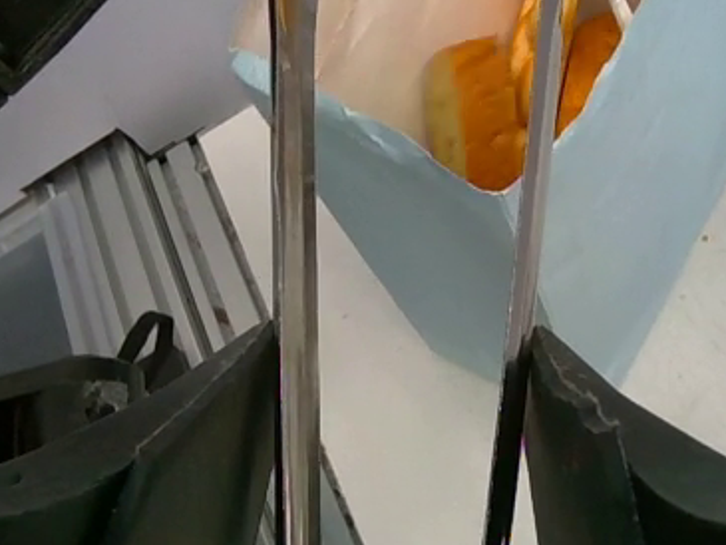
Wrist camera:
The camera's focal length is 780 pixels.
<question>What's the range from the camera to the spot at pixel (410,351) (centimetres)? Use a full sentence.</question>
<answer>Looking through the camera, the spot at pixel (410,351) is about 48.3 cm away.</answer>
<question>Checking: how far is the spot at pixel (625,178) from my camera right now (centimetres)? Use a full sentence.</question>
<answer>From where the picture was taken, the spot at pixel (625,178) is about 25.0 cm away.</answer>
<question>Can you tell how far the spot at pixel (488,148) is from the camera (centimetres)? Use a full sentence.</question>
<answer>From where the picture was taken, the spot at pixel (488,148) is about 38.6 cm away.</answer>
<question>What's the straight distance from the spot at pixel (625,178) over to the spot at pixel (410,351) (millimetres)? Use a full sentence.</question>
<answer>The spot at pixel (625,178) and the spot at pixel (410,351) sit about 252 mm from each other.</answer>
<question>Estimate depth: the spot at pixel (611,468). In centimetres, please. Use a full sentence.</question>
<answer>The distance from the camera to the spot at pixel (611,468) is 8.0 cm.</answer>
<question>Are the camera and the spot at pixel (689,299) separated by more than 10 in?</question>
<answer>yes</answer>
